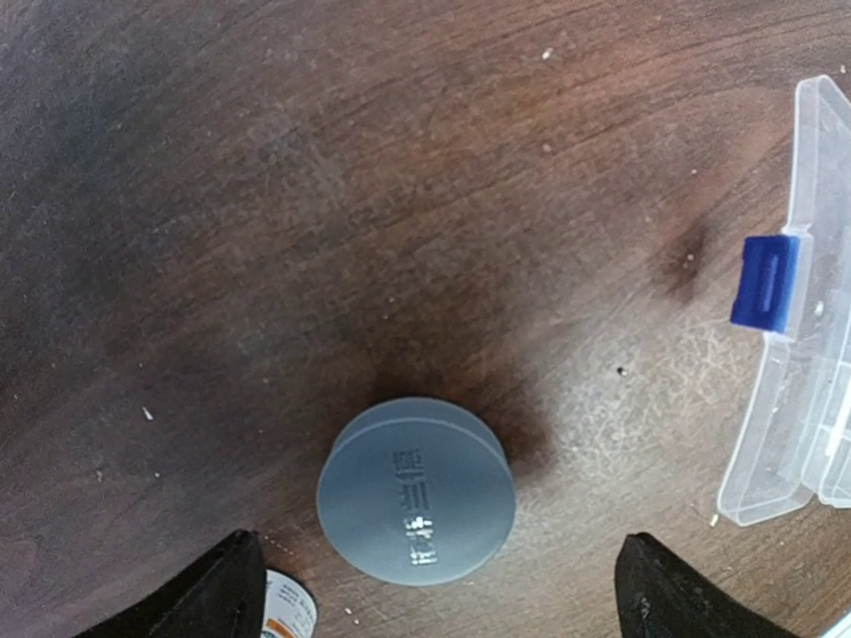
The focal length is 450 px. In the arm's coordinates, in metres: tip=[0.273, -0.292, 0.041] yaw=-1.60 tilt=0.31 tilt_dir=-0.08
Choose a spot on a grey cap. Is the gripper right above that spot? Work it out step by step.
Grey cap: pixel (415, 495)
Spot straight below the gripper: (441, 533)
Error right in the image ≈ -0.006 m
Error up in the image ≈ 0.011 m
Image right, in the arm's axes = (cos(yaw), sin(yaw)) = (cos(-1.60), sin(-1.60)) = (-0.029, -1.000)
Image up, in the arm's axes = (-sin(yaw), cos(yaw)) = (1.000, -0.029)
Move = error right * image right + error up * image up = -0.006 * (-0.029, -1.000) + 0.011 * (1.000, -0.029) = (0.011, 0.006) m
New position = tip + move = (0.273, -0.292) + (0.011, 0.006) = (0.284, -0.286) m
Length of the move = sqrt(0.011^2 + 0.006^2) = 0.013 m
Lined up (within 0.02 m)? 0.013 < 0.02, so yes
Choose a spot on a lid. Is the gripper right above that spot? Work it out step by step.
Lid: pixel (793, 445)
Spot straight below the gripper: (441, 533)
Error right in the image ≈ 0.130 m
Error up in the image ≈ 0.008 m
Image right, in the arm's axes = (cos(yaw), sin(yaw)) = (cos(-1.60), sin(-1.60)) = (-0.029, -1.000)
Image up, in the arm's axes = (-sin(yaw), cos(yaw)) = (1.000, -0.029)
Move = error right * image right + error up * image up = 0.130 * (-0.029, -1.000) + 0.008 * (1.000, -0.029) = (0.004, -0.130) m
New position = tip + move = (0.273, -0.292) + (0.004, -0.130) = (0.277, -0.422) m
Length of the move = sqrt(0.004^2 + (-0.130)^2) = 0.130 m
Lined up (within 0.02 m)? 0.130 >= 0.02, so no
